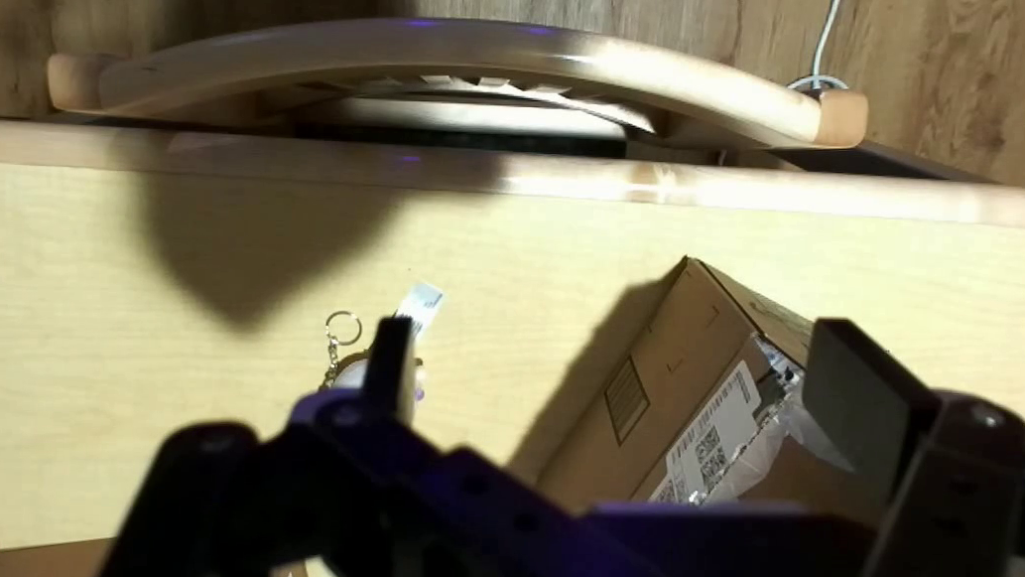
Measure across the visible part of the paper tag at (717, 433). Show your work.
Real size ≈ 7.1 cm
Opposite edges: (674, 487), (755, 387)
Apparent size = sqrt((755 - 674)^2 + (487 - 387)^2) = 129 px
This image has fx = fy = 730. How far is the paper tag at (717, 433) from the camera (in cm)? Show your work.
Distance from the camera = focal length * real size / apparent size = 730 * 7.1 / 129 = 40.2 cm
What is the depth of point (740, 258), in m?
0.550
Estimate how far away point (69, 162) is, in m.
0.511
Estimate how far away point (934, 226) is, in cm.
54.1
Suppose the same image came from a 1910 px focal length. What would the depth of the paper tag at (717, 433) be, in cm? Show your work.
Distance from the camera = focal length * real size / apparent size = 1910 * 7.1 / 129 = 105.1 cm
